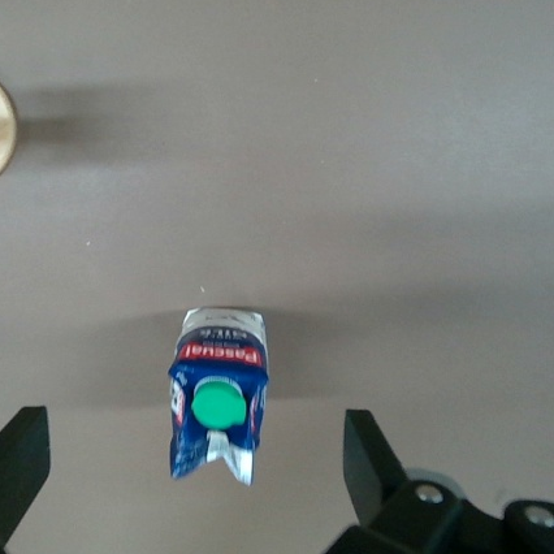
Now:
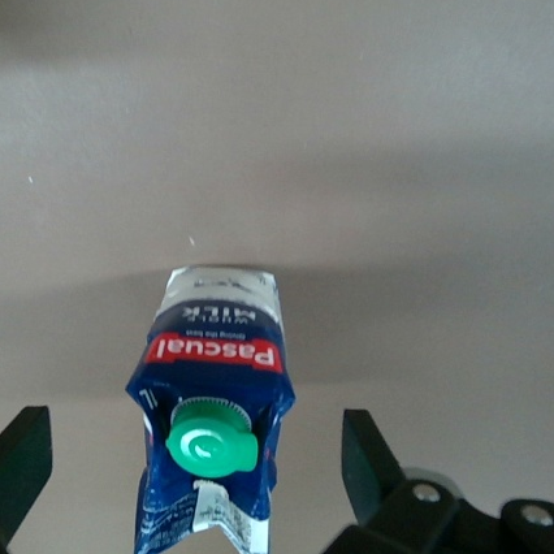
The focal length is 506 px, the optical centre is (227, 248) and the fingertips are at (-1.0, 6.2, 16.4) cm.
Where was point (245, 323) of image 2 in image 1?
[239, 339]
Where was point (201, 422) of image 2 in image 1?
[212, 394]
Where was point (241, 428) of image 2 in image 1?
[236, 397]
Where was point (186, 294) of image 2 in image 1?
[200, 323]
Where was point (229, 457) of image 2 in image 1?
[228, 413]
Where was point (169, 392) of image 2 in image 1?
[193, 376]
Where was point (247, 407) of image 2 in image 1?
[240, 385]
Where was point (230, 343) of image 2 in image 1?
[230, 349]
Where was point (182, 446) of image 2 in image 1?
[200, 408]
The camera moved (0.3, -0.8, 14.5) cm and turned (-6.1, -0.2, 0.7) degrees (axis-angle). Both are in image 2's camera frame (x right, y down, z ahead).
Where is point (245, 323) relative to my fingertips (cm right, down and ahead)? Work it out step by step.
Same point in image 1: (239, 339)
Lens distortion: small
Without the rotation = (239, 339) rotated by (6.1, 0.2, -0.7) degrees = (241, 284)
Disparity in y = 284 - 323 = -39 px
Pixels from centre = 284 - 248 = 36 px
Depth = (focal length * move down - pixels from centre * move ahead) / disparity = (506 * (-0.8) - 36 * 14.5) / (-39) = (-404.8 - 522) / (-39) = -926.8 / (-39) = 23.8 cm
Right of the camera = (x - centre x) * depth / focal length = (245 - 227) * 23.8 / 506 = 0.8 cm
Down from the camera = (y - centre y) * depth / focal length = (323 - 248) * 23.8 / 506 = 3.5 cm
From the fingertips = (right, down, depth) - fingertips = (0.8, 3.5, 23.8) - (-1.0, 6.2, 16.4) = (1.8, -2.7, 7.4) cm
Is that point where the fingertips would close? no
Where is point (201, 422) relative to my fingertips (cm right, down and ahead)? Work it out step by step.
Same point in image 1: (212, 394)
Lens distortion: small
Without the rotation = (212, 394) rotated by (6.1, 0.2, -0.7) degrees = (216, 337)
Disparity in y = 337 - 422 = -85 px
Pixels from centre = 337 - 248 = 89 px
Depth = (focal length * move down - pixels from centre * move ahead) / disparity = (506 * (-0.8) - 89 * 14.5) / (-85) = (-404.8 - 1290.5) / (-85) = -1695.3 / (-85) = 19.9 cm
Right of the camera = (x - centre x) * depth / focal length = (201 - 227) * 19.9 / 506 = -1.0 cm
Down from the camera = (y - centre y) * depth / focal length = (422 - 248) * 19.9 / 506 = 6.8 cm
From the fingertips = (right, down, depth) - fingertips = (-1.0, 6.8, 19.9) - (-1.0, 6.2, 16.4) = (0.0, 0.6, 3.5) cm
Is that point where the fingertips would close? no
